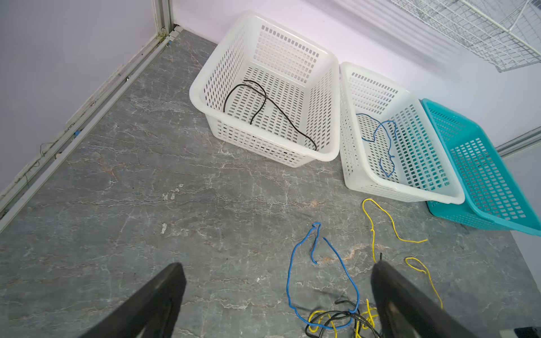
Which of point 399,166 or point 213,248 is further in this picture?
point 399,166

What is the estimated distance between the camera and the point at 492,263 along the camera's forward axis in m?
0.497

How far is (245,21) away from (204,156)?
323 millimetres

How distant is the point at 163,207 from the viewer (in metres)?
0.300

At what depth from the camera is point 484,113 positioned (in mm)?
623

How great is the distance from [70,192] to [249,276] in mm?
281

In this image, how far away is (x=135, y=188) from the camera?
29.9 centimetres

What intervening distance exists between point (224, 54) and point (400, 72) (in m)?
0.508

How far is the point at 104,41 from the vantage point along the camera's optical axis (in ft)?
1.234

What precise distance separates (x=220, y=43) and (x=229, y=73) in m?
0.064

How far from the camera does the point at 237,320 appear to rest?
26.6cm

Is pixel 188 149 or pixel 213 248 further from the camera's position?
pixel 188 149

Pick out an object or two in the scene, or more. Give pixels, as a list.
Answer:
- blue cable (389, 144)

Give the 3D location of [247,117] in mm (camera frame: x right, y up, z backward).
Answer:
(-60, 104, -435)

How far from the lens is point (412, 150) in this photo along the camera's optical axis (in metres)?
0.517

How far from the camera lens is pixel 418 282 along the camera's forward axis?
0.392 meters

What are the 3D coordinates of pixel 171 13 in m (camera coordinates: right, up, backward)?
(-0.277, 0.387, -0.513)

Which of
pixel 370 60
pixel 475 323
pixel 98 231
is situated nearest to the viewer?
pixel 98 231
